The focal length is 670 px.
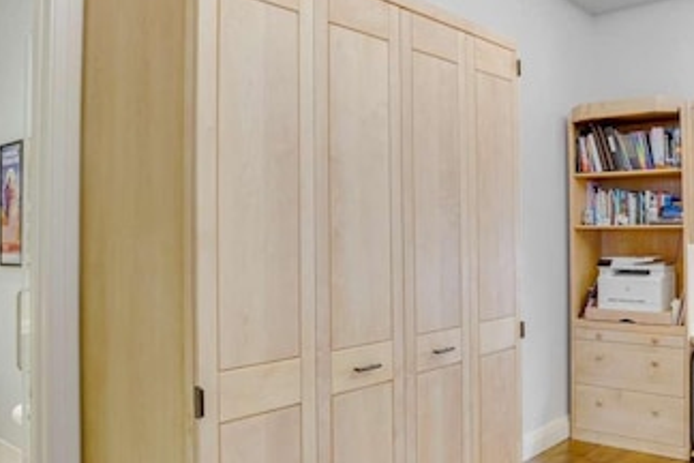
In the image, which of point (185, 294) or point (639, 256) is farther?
point (639, 256)

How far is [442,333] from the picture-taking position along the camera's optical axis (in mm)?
2356

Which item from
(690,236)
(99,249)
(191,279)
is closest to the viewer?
(191,279)

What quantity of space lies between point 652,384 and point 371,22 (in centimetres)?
303

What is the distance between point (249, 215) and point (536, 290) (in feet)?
9.26

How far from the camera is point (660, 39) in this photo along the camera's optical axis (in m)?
4.44

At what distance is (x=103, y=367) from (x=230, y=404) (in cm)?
48

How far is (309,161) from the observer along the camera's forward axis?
1.91 metres

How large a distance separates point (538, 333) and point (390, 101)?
2472mm

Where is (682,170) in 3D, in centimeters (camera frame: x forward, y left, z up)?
(397, -205, 37)

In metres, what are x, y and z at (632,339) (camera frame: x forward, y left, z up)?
(4.06, -1.77, -0.67)

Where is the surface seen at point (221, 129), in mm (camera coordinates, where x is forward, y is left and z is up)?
(1693, 305, 253)

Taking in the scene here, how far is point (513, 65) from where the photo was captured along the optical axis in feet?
9.06

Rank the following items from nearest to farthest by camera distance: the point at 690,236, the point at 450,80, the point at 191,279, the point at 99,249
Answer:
the point at 191,279, the point at 99,249, the point at 450,80, the point at 690,236

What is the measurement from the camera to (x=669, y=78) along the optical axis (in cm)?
440

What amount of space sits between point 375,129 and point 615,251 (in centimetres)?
305

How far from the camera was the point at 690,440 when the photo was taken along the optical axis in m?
3.86

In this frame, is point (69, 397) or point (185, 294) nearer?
point (185, 294)

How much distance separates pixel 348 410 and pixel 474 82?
4.28 ft

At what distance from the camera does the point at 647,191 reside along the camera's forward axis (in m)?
4.25

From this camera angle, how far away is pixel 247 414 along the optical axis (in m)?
1.75

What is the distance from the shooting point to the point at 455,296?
2420 mm

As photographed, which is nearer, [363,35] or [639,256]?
[363,35]
